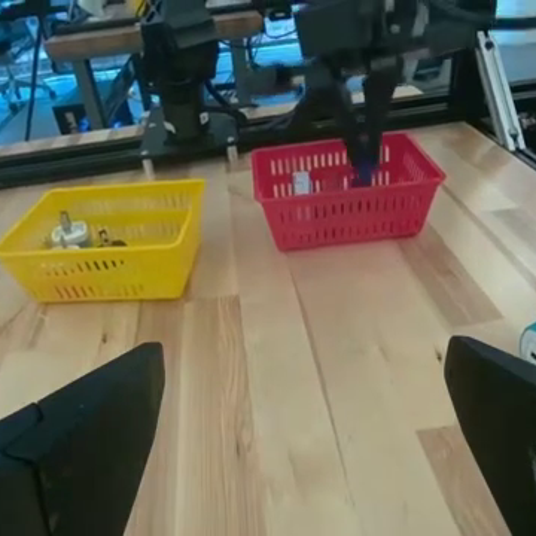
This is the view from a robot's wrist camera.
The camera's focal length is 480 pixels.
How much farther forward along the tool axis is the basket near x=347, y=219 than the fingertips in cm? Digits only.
29.4
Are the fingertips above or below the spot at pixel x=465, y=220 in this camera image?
below
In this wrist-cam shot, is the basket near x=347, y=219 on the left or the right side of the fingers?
right
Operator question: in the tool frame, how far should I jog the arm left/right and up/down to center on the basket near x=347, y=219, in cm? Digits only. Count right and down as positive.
(5.6, 3.9)
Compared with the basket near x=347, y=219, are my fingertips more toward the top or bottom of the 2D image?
bottom
